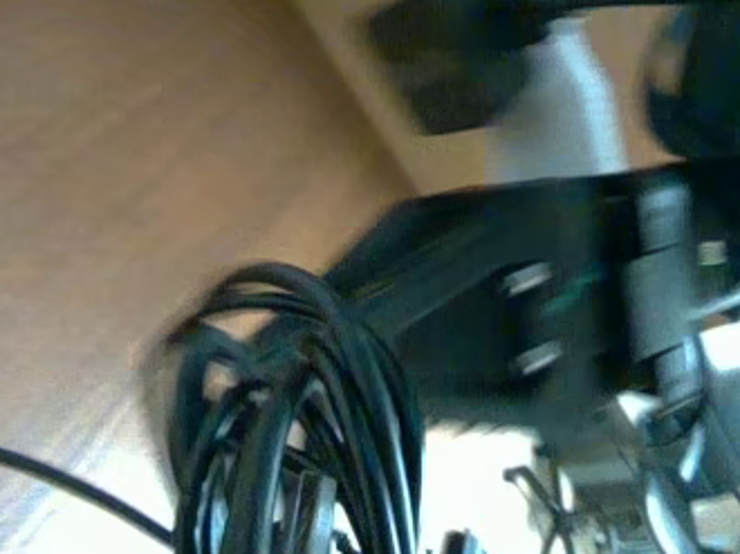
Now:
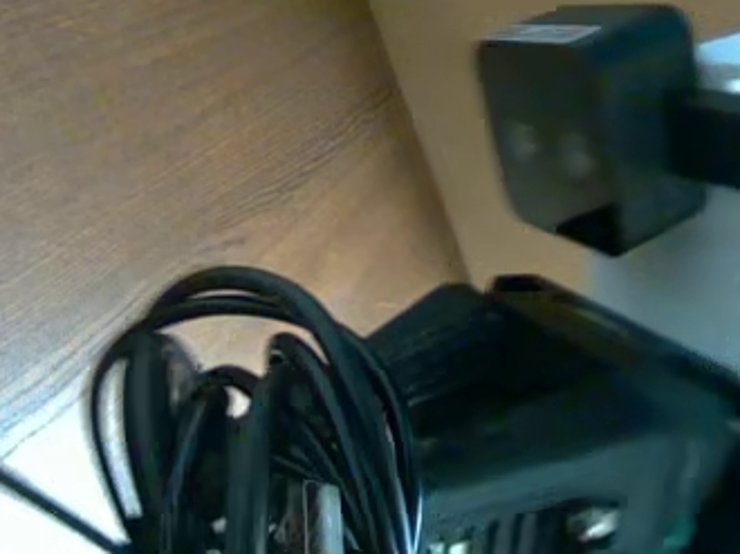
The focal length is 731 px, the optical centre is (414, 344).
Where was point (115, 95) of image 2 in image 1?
[72, 171]
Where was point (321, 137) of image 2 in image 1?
[289, 166]
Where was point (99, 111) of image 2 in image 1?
[59, 189]
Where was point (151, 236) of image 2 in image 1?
[135, 299]
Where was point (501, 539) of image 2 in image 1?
moved
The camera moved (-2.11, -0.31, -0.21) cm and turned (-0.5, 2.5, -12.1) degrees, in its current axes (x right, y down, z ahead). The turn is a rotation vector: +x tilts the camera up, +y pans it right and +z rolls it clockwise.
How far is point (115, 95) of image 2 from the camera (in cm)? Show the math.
Match in image 1: (72, 171)
Lens distortion: small
Corrected for the turn = (72, 171) rotated by (0.5, -2.5, 12.1) degrees = (78, 88)
Disparity in x = 78 − 115 = -37 px
Pixels from centre = 78 − 414 = -336 px
Depth = (focal length × move right − pixels from centre × move ahead) / disparity = (731 × (-2.11) − (-336) × (-0.21)) / (-37) = (-1542.41 − 70.56) / (-37) = -1612.97 / (-37) = 43.6 cm
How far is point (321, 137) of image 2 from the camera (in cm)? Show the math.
Match in image 1: (289, 166)
Lens distortion: small
Corrected for the turn = (289, 166) rotated by (0.5, -2.5, 12.1) degrees = (297, 132)
Disparity in x = 297 − 321 = -24 px
Pixels from centre = 297 − 414 = -117 px
Depth = (focal length × move right − pixels from centre × move ahead) / disparity = (731 × (-2.11) − (-117) × (-0.21)) / (-24) = (-1542.41 − 24.57) / (-24) = -1566.98 / (-24) = 65.3 cm
